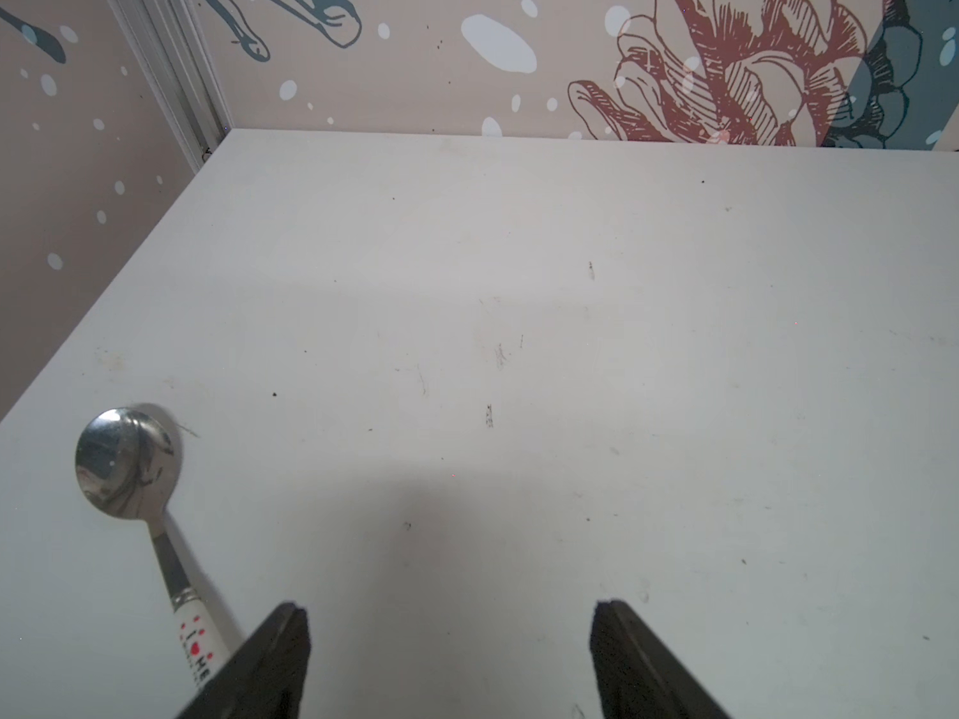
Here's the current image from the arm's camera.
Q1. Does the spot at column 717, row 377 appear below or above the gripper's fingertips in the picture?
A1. above

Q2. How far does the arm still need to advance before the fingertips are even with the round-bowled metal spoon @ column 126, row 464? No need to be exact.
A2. roughly 9cm

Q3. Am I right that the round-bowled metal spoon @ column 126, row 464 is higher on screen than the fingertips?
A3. yes

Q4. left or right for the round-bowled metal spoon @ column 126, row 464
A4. left

